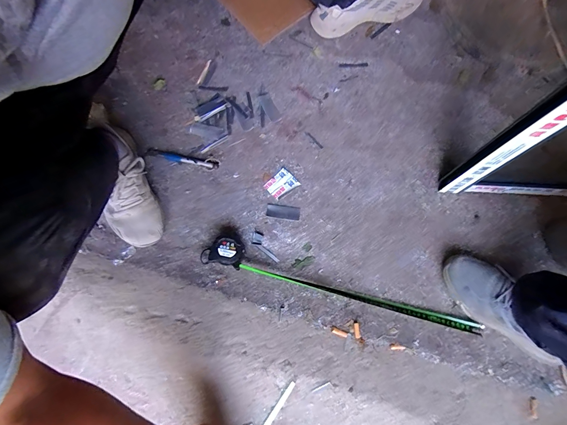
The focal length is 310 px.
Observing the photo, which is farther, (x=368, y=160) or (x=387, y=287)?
(x=368, y=160)

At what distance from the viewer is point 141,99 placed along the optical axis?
79.4cm

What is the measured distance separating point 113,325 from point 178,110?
0.517m

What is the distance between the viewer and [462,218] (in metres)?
0.711

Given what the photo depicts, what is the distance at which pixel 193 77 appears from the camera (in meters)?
0.815

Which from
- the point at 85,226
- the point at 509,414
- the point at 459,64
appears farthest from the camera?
the point at 459,64

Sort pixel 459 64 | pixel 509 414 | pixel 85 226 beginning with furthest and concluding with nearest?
1. pixel 459 64
2. pixel 509 414
3. pixel 85 226

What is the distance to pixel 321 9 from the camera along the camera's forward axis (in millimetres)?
778

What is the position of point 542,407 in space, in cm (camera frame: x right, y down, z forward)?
(50.2, 38.0, 59.9)

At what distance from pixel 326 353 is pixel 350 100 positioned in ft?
1.976

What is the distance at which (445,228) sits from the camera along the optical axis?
707 mm

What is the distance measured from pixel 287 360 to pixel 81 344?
0.407 metres

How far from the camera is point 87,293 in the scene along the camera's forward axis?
635 millimetres

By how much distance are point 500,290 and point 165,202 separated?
2.417 ft

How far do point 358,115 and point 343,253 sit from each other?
35.4cm

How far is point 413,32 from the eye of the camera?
84.6 cm

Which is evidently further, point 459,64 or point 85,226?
point 459,64

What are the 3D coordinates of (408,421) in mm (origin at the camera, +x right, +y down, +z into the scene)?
(229, 384, 567)

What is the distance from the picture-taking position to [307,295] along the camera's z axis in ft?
2.162

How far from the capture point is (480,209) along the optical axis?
28.32 inches

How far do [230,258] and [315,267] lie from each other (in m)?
0.186

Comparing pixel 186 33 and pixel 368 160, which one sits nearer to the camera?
pixel 368 160

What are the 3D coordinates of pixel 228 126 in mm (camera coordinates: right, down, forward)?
(-135, -213, 766)
